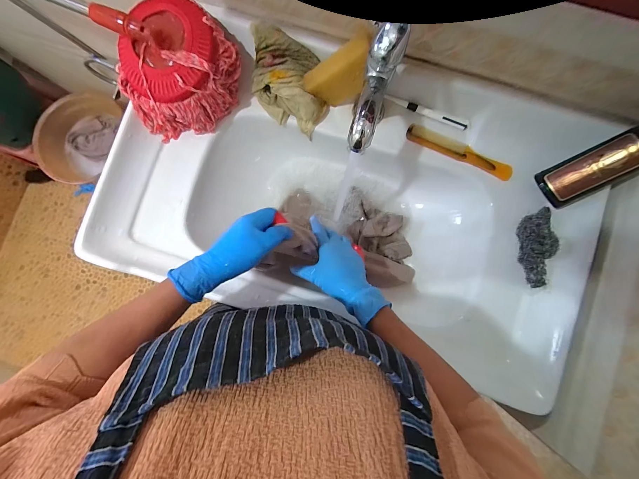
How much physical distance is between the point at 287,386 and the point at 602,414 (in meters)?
0.48

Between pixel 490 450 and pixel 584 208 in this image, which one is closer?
pixel 490 450

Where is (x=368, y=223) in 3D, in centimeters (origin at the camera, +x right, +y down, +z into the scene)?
(10.5, -3.5, 59.1)

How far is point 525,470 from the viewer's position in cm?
21.8

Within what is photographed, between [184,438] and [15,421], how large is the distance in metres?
0.18

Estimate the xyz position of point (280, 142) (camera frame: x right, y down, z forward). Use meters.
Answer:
(-0.083, -0.205, 0.577)

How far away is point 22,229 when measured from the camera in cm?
145.7

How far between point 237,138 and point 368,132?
300mm

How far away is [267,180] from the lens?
60.0cm

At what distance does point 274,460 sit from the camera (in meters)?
0.14

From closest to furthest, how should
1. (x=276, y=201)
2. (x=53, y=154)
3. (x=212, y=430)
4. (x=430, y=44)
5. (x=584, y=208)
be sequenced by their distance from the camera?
(x=212, y=430), (x=430, y=44), (x=584, y=208), (x=276, y=201), (x=53, y=154)

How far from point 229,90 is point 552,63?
49.8 centimetres

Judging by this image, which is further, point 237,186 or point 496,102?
point 237,186

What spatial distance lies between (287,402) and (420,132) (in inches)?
19.43

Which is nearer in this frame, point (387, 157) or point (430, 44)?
point (430, 44)

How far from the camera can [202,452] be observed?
0.14m

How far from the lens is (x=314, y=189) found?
0.62 meters

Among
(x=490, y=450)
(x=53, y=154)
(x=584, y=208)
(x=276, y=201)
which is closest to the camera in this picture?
(x=490, y=450)

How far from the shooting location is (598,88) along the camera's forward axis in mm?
394

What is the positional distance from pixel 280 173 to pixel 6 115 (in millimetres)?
1392

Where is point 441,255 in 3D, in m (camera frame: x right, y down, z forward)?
(0.239, 0.030, 0.533)

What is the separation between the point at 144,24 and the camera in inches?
16.29

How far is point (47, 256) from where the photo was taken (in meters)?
1.41
